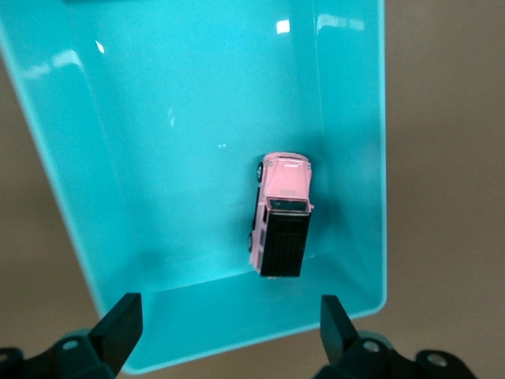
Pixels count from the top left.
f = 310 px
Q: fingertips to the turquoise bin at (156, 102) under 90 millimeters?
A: no
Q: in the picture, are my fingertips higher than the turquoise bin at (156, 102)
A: No.
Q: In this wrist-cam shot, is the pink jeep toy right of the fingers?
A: yes
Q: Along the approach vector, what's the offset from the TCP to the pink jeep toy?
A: Looks like 137 millimeters.
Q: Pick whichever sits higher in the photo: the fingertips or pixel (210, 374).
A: The fingertips are higher in the photo.
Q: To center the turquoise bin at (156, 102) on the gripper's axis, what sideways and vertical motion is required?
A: Move 81 millimeters to the left and 128 millimeters up.
